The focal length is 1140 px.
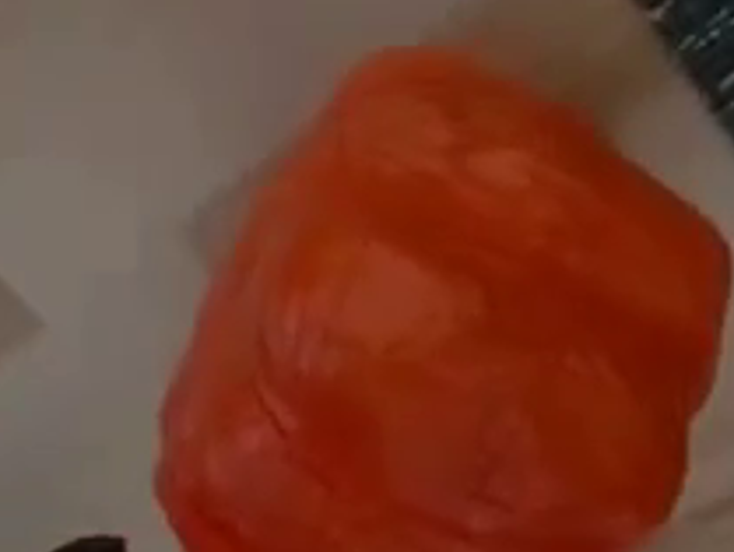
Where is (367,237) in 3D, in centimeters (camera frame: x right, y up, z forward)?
(0.0, 0.4, 11.3)

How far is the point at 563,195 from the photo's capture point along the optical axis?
0.382ft

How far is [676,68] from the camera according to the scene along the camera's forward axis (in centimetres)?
16.6

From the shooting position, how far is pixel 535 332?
0.366 ft

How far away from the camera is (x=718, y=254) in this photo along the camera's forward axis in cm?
12.5

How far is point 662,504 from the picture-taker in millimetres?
115

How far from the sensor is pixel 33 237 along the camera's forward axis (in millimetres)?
185

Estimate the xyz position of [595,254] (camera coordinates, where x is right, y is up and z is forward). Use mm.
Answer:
(23, 2, 116)

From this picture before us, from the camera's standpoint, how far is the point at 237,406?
119mm

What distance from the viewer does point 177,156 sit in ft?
0.58

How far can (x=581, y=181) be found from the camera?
11.8cm

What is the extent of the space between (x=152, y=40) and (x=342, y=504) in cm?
8.5

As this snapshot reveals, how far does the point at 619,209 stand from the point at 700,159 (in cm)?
5.8

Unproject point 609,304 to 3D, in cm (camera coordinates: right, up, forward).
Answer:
(2.5, -0.3, 11.5)

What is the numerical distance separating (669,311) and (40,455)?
124mm

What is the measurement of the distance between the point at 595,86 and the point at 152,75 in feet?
0.21

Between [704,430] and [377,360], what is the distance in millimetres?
96

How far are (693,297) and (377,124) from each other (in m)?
0.04
